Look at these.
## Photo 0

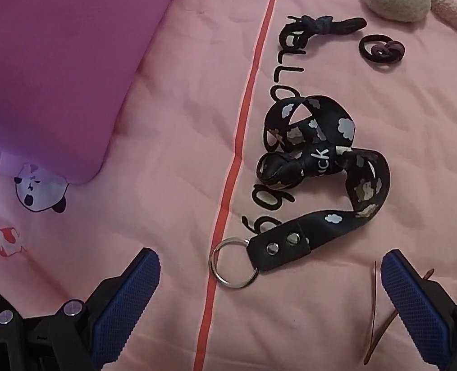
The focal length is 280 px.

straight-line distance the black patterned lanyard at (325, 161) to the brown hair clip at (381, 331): 11.2 centimetres.
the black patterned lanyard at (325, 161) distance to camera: 14.7 centimetres.
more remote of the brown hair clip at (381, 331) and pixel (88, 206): Pixel (88, 206).
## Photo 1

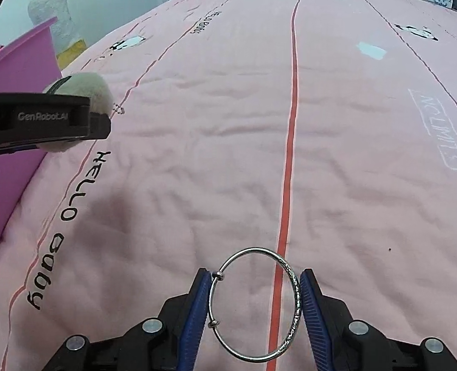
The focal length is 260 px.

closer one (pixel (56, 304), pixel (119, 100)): Pixel (56, 304).
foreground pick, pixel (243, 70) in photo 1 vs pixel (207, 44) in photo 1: Pixel (243, 70) in photo 1.
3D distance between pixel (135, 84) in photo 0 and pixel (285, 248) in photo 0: 17.5 centimetres.
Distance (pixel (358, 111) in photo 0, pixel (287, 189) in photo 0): 7.8 centimetres.
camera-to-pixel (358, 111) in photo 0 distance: 17.5 centimetres.
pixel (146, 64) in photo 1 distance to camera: 44.5 centimetres.
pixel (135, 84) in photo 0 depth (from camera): 21.3 centimetres.
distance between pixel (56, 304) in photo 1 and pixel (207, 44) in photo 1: 47.8 centimetres.
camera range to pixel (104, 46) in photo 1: 62.9 centimetres.
